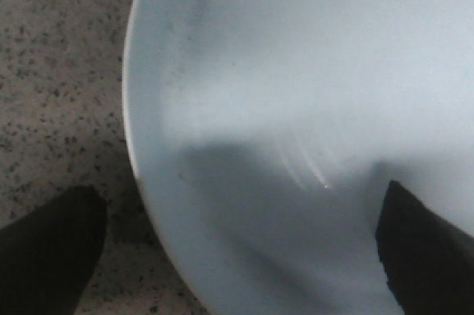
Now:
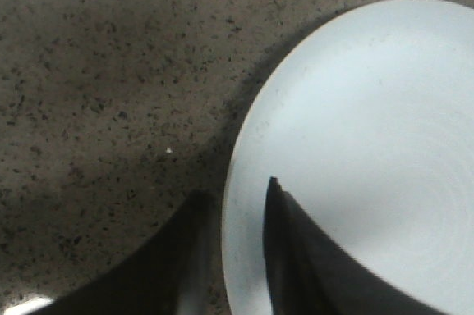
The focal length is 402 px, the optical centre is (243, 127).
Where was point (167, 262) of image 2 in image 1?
on the gripper
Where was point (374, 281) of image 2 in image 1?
on the gripper
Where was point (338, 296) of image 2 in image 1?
on the gripper
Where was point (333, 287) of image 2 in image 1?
on the gripper
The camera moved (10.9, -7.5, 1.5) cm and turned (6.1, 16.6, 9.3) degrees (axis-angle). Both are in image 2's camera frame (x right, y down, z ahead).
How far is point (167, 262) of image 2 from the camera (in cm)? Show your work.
In image 1: it moves with the camera, so can't triangulate
Depth by eye ≈ 8.1 cm
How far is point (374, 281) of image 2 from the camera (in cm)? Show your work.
In image 1: it moves with the camera, so can't triangulate
Depth by eye ≈ 7.4 cm
